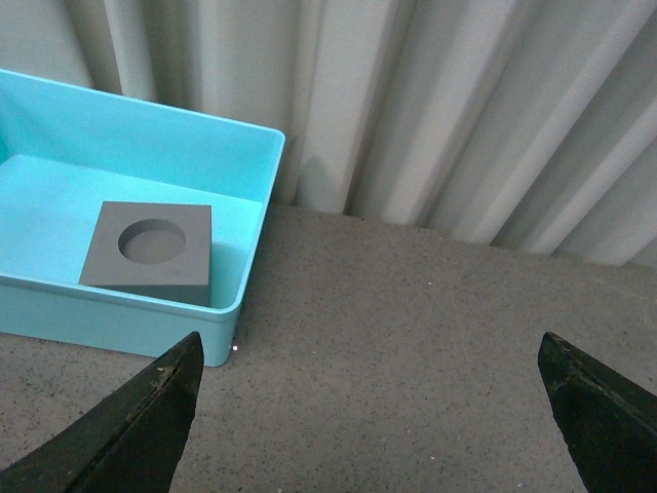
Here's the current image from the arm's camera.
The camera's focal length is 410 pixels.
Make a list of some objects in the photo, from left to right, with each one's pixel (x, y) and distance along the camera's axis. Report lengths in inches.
1. light blue plastic bin: [66, 150]; 18.3 in
2. gray block: [152, 250]; 13.2 in

